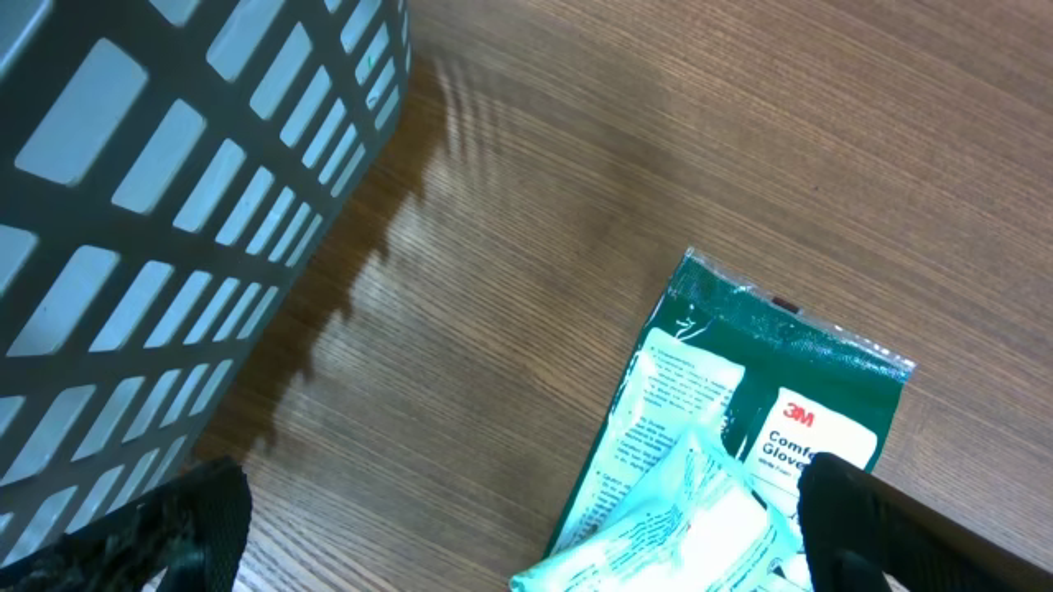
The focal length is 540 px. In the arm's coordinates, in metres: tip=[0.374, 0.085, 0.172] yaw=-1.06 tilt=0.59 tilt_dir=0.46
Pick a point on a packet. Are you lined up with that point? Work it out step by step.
Packet: pixel (747, 369)
Going straight down, the gripper lands at: (513, 410)
Error right in the picture ≈ 0.119 m
Error up in the picture ≈ 0.023 m
Picture right, in the arm's axes = (cos(yaw), sin(yaw)) = (cos(-1.06), sin(-1.06)) = (0.489, -0.872)
Picture up, in the arm's axes = (-sin(yaw), cos(yaw)) = (0.872, 0.489)
Move = error right × picture right + error up × picture up = 0.119 × (0.489, -0.872) + 0.023 × (0.872, 0.489) = (0.078, -0.093) m
Target = tip + move = (0.374, 0.085) + (0.078, -0.093) = (0.452, -0.008) m
Length of the move = √(0.078² + (-0.093)²) = 0.121 m
Lined up (within 0.02 m)? 0.121 ≥ 0.02, so no
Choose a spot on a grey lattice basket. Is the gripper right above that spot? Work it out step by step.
Grey lattice basket: pixel (199, 112)
Going straight down, the gripper lands at: (513, 410)
Error right in the picture ≈ -0.074 m
Error up in the picture ≈ 0.078 m
Picture right, in the arm's axes = (cos(yaw), sin(yaw)) = (cos(-1.06), sin(-1.06)) = (0.489, -0.872)
Picture up, in the arm's axes = (-sin(yaw), cos(yaw)) = (0.872, 0.489)
Move = error right × picture right + error up × picture up = -0.074 × (0.489, -0.872) + 0.078 × (0.872, 0.489) = (0.032, 0.103) m
Target = tip + move = (0.374, 0.085) + (0.032, 0.103) = (0.406, 0.188) m
Length of the move = √(0.032² + 0.103²) = 0.108 m
Lined up (within 0.02 m)? 0.108 ≥ 0.02, so no
